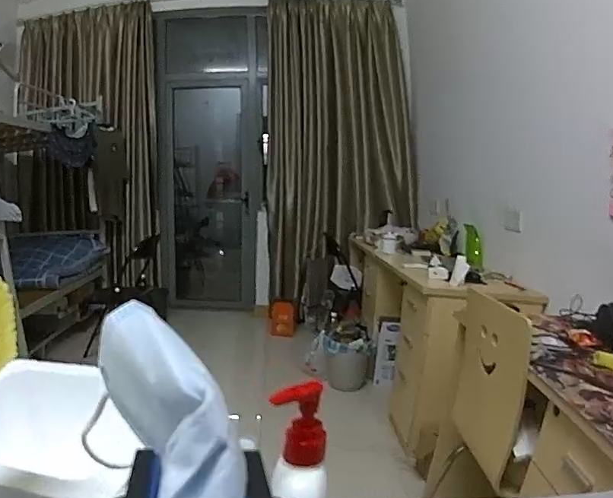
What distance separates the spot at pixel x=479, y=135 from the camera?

It's 251.8 centimeters away.

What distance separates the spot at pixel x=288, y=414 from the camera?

It's 216.8 centimeters away.

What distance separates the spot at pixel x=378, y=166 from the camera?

It's 374.5 centimeters away.

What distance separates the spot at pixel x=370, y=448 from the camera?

It's 190.5 centimeters away.

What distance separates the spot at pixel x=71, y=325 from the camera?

It's 292.4 centimeters away.

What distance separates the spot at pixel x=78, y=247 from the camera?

It's 319.9 centimeters away.

